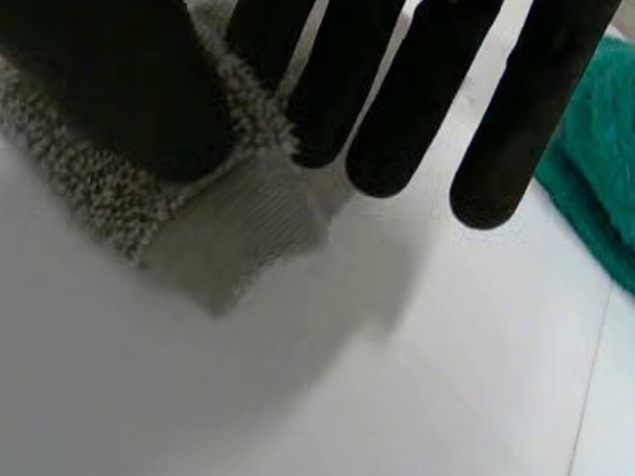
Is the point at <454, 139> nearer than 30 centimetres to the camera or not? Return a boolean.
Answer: True
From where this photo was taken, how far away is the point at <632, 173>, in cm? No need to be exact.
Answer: 22 centimetres.
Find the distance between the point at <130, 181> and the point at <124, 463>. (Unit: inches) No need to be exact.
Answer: 2 inches.
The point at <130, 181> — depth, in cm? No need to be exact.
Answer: 13 centimetres.
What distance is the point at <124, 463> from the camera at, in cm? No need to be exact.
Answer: 10 centimetres.
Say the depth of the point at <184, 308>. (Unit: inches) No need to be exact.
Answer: 5 inches.
